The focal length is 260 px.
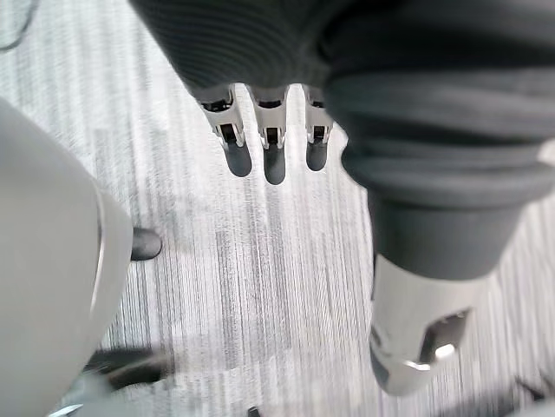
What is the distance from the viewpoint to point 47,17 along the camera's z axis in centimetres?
45.7

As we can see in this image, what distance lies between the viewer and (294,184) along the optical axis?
0.62 m

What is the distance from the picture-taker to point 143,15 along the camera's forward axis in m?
0.06

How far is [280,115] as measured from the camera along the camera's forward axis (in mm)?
127

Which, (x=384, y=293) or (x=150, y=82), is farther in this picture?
(x=150, y=82)

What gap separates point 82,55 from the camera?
47.7 cm

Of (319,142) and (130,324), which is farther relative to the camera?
(130,324)

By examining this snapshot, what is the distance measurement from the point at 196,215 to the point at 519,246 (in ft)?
4.35

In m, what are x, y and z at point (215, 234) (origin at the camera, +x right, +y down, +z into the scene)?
(-0.148, 0.040, 0.555)

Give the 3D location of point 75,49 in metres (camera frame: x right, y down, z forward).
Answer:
(-0.381, -0.302, 0.473)

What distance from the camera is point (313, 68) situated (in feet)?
0.21

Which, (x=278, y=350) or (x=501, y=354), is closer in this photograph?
(x=278, y=350)

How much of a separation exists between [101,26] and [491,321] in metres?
1.41

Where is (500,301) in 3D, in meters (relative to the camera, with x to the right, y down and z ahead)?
(0.833, 0.330, 1.005)

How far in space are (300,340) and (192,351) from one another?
239 millimetres

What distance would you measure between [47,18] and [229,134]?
1.964ft

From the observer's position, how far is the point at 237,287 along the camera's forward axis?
566mm

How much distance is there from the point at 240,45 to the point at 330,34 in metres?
0.02

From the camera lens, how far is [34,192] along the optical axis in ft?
0.57

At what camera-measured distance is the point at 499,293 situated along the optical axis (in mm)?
1006

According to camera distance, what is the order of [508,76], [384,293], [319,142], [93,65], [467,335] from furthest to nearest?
[467,335] → [93,65] → [319,142] → [384,293] → [508,76]

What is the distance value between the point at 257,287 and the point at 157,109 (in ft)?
1.39

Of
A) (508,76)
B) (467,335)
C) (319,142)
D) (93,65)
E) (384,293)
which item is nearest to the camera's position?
(508,76)
